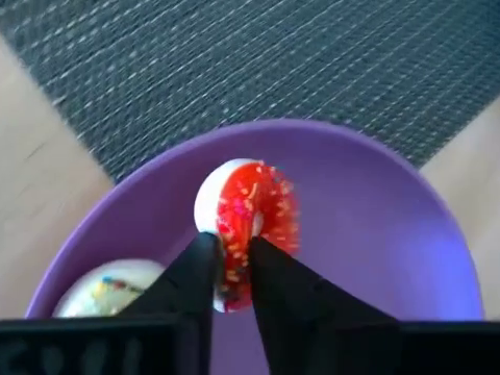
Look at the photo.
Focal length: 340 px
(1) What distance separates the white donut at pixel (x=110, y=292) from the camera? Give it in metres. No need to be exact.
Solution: Approximately 0.11 meters
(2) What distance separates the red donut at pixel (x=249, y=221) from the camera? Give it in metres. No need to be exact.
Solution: Approximately 0.10 meters
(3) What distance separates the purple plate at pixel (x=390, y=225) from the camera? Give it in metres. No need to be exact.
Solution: Approximately 0.17 meters
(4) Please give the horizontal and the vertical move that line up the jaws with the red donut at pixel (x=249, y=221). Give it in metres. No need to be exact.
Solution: Right: 0.00 meters, then up: 0.01 meters
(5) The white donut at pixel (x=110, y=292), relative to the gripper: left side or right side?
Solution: Left
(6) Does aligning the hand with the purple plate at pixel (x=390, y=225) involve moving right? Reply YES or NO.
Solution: YES
